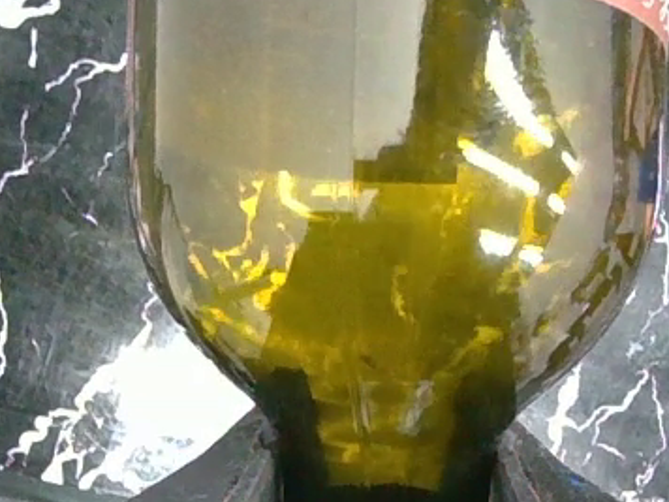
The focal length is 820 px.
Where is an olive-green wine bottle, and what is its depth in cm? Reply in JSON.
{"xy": [399, 40], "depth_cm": 8.8}
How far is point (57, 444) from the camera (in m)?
0.280
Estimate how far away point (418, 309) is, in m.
0.095
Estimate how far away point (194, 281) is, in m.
0.101
